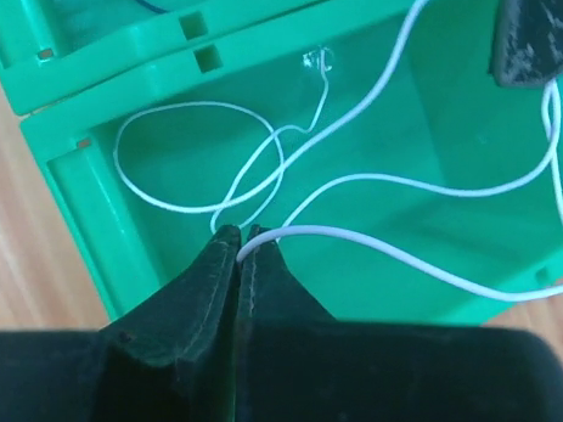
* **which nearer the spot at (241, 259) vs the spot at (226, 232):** the spot at (241, 259)
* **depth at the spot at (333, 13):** 15.1 centimetres
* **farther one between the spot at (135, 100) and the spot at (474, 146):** the spot at (474, 146)
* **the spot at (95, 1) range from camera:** 19.6 centimetres
